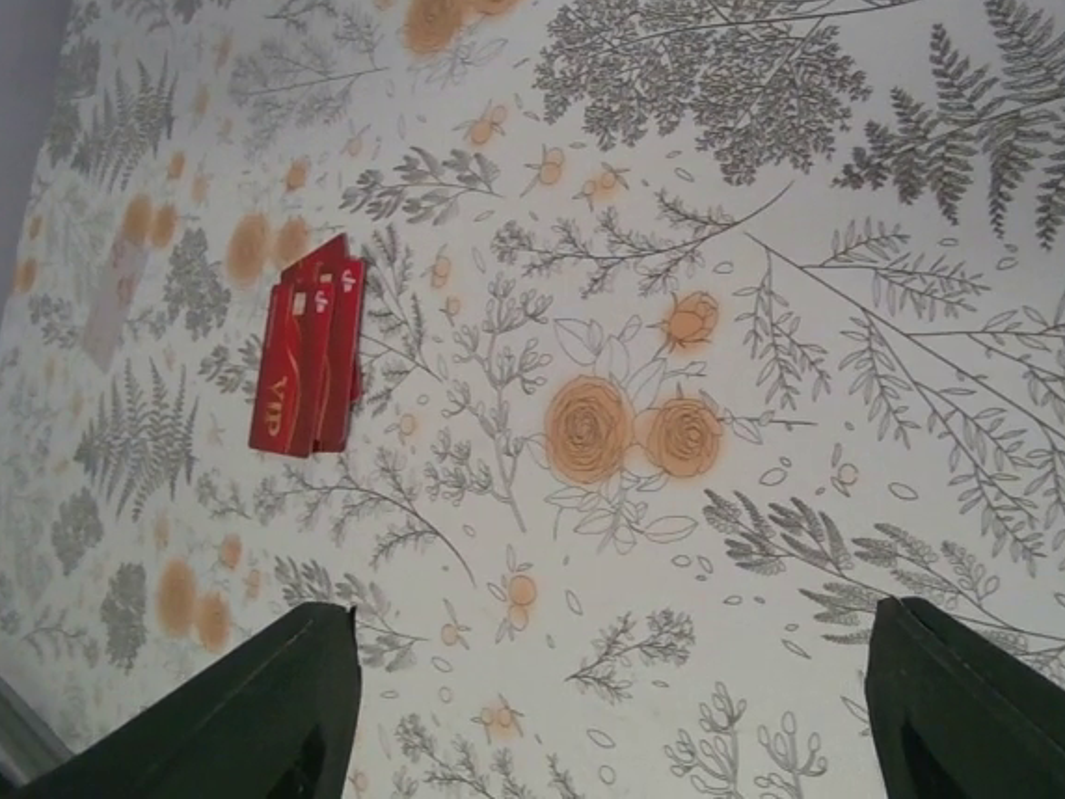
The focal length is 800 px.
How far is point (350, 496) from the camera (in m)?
0.36
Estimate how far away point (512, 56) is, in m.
0.34
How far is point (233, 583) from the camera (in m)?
0.41
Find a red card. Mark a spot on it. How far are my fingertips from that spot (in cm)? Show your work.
Where the fingertips would meet: pixel (620, 643), depth ≈ 9.5 cm
Red card: pixel (280, 412), depth ≈ 39.6 cm
Forward = object depth - fingertip depth = 39.6 - 9.5 = 30.1 cm
Right of the fingertips ≈ -16.3 cm
Down from the fingertips ≈ -0.7 cm
Distance = √(forward² + right² + down²) = √(30.1² + (-16.3)² + (-0.7)²) = 34.2 cm
